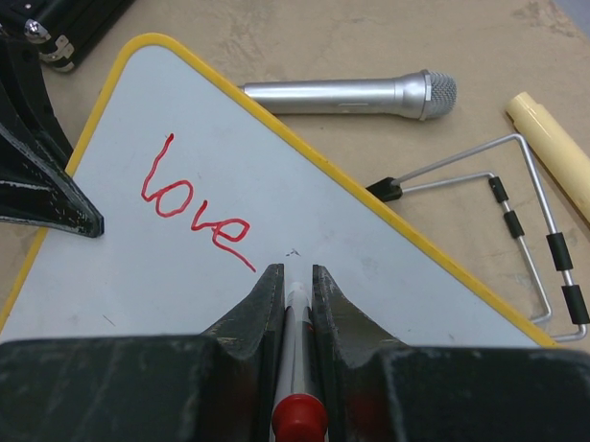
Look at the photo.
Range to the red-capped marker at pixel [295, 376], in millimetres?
86 mm, roughly.
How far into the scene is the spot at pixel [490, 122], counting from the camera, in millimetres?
Approximately 403 mm.
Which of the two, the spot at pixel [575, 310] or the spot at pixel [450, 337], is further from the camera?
The spot at pixel [575, 310].
